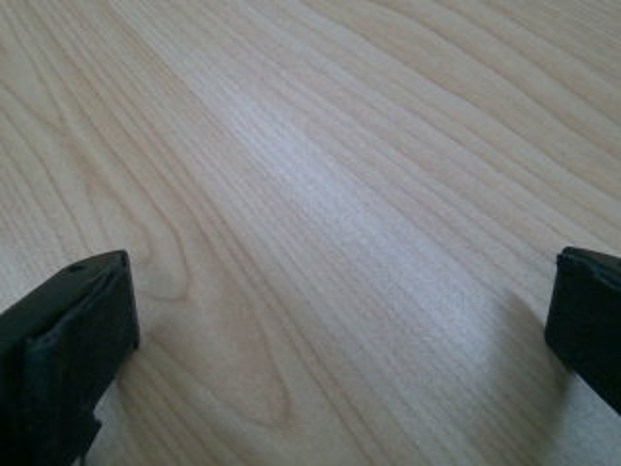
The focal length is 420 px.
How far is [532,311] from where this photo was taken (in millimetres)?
99

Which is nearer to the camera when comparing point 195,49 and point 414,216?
point 414,216

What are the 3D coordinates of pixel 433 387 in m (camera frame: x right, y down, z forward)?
(0.026, 0.033, 0.091)

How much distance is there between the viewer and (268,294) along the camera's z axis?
10.0 cm

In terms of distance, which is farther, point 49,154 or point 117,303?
point 49,154

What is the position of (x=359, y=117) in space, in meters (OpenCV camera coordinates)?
(0.015, -0.034, 0.125)

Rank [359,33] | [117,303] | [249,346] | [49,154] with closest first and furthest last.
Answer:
[117,303] → [249,346] → [49,154] → [359,33]

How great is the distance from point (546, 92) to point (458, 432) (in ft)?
0.341

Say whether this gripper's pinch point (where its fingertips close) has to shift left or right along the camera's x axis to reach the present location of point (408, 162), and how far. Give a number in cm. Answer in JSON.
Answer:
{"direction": "right", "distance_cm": 2.1}

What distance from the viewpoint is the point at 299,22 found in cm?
14.4

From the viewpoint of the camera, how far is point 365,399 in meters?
0.089

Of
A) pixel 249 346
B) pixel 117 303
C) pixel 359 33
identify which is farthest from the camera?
pixel 359 33

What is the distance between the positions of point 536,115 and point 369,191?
58 millimetres

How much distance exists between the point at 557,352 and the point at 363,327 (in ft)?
0.135

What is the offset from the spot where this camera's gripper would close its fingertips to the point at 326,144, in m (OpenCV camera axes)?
(-0.002, -0.032, 0.008)

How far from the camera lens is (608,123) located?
0.126 m

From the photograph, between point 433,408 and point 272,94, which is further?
point 272,94

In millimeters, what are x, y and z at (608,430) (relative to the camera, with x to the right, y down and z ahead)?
(61, 41, 88)

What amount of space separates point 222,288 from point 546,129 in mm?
103

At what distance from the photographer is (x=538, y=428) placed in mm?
87

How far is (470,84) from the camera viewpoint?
13.2 centimetres

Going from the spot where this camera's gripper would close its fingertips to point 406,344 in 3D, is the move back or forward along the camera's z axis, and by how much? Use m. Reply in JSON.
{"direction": "back", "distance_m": 0.018}

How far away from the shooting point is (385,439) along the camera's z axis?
86mm

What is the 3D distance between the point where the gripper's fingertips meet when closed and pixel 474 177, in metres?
0.044

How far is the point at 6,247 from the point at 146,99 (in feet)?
0.185

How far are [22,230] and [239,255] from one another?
2.24 inches

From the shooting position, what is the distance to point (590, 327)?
0.074 meters
